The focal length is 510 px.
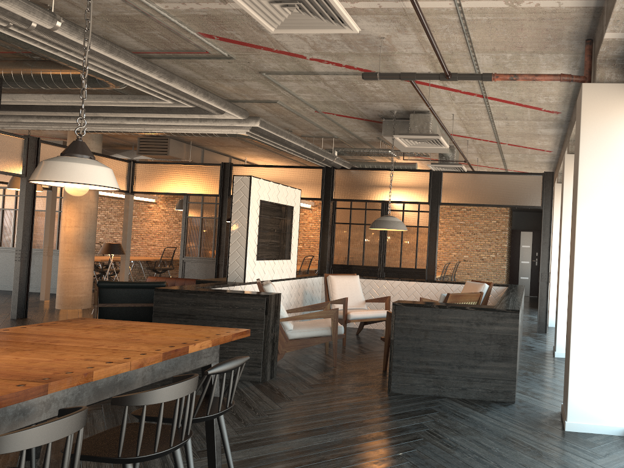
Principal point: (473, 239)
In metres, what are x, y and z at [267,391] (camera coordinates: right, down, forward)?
(-1.81, 1.35, 4.50)

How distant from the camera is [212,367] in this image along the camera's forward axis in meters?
2.44

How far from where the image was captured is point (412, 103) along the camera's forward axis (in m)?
6.22

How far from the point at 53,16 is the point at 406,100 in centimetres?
336

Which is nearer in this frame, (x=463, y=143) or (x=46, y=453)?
(x=46, y=453)

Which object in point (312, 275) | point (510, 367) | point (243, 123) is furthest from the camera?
point (312, 275)

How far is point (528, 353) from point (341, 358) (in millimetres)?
2428

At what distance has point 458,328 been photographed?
15.0 ft

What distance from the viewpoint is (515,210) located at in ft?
51.4

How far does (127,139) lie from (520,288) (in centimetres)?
787

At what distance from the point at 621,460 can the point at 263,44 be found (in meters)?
4.47

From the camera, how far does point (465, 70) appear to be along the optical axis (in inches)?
197

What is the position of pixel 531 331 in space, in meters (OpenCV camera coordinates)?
(1.00, 1.59, 8.68)

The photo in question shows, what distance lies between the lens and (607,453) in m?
3.45

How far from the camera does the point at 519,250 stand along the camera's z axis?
1598cm

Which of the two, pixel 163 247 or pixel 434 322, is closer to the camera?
pixel 434 322

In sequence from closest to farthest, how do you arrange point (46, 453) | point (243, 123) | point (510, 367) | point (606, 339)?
point (46, 453) → point (606, 339) → point (510, 367) → point (243, 123)

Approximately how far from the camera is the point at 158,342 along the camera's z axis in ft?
8.50

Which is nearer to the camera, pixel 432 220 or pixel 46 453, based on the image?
pixel 46 453

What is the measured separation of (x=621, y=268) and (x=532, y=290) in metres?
12.2

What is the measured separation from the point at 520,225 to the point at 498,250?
276 centimetres

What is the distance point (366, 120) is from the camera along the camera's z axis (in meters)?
7.17

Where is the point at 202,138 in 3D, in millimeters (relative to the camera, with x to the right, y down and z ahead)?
(-4770, -1783, 8940)
